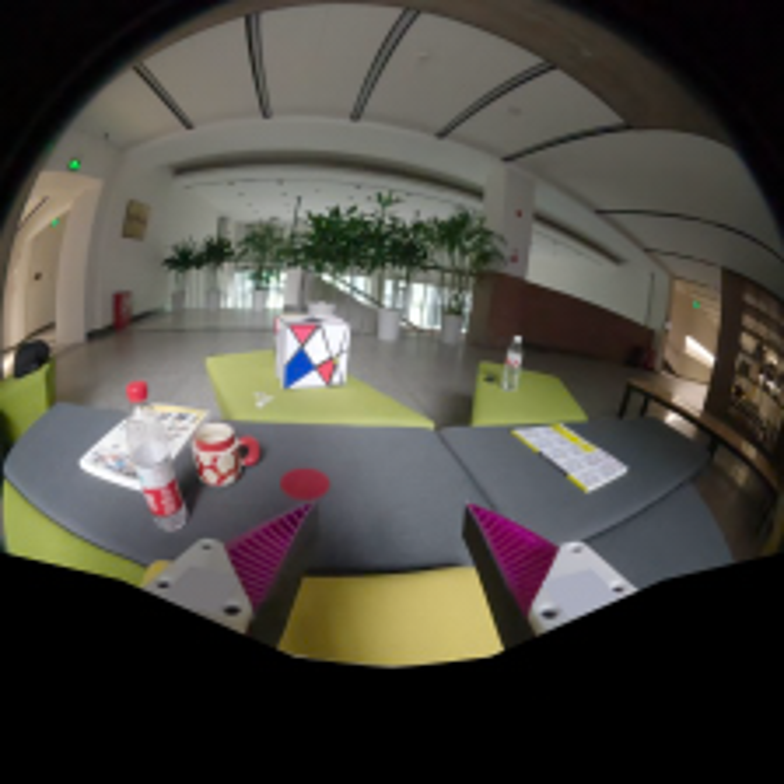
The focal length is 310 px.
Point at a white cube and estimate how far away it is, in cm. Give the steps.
Location: (309, 351)
Opposite edges: (278, 351), (348, 351)
Apparent size = 348 - 278 = 70 px
Actual size ~ 22.1 cm
Depth = focal length * actual size / apparent size = 310 * 22.1 / 70 = 97.9 cm
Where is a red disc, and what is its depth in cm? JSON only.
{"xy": [306, 484], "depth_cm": 51.9}
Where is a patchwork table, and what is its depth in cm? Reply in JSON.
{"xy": [414, 449], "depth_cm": 69.8}
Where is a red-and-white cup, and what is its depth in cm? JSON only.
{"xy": [218, 453], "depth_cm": 44.4}
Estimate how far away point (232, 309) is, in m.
5.229
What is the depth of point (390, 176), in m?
4.575
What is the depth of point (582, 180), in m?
3.041
